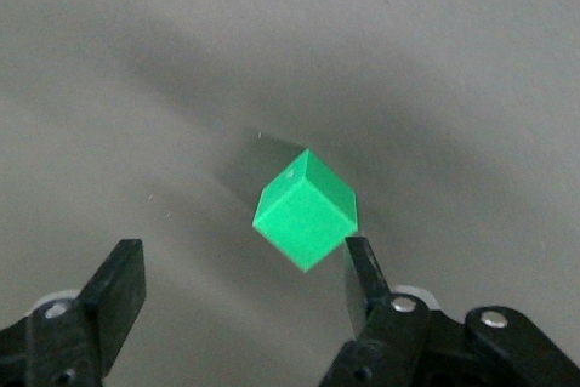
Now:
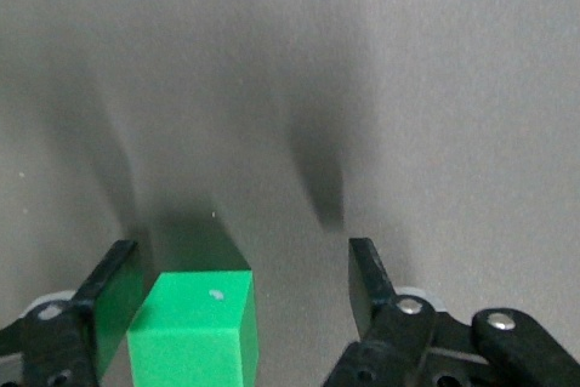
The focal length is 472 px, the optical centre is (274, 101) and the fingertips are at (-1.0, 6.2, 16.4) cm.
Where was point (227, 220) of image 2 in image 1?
[272, 133]
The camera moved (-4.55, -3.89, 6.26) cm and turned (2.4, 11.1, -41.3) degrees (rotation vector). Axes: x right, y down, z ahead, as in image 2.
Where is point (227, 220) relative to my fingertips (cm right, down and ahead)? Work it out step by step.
In image 1: (272, 133)
Lens distortion: small
With the camera's turn undone = (272, 133) rotated by (-2.4, -11.1, 41.3) degrees = (159, 111)
Disparity in y = 111 - 220 = -109 px
Pixels from centre = 111 - 101 = 10 px
Depth = (focal length * move down - pixels from centre * move ahead) / disparity = (472 * (-3.89) - 10 * 6.26) / (-109) = (-1836.08 - 62.6) / (-109) = -1898.68 / (-109) = 17.4 cm
Right of the camera = (x - centre x) * depth / focal length = (227 - 274) * 17.4 / 472 = -1.7 cm
Down from the camera = (y - centre y) * depth / focal length = (220 - 101) * 17.4 / 472 = 4.4 cm
Offset = (right, down, depth) - fingertips = (-1.7, 4.4, 17.4) - (-1.0, 6.2, 16.4) = (-0.7, -1.8, 1.0) cm
Between the fingers? maybe
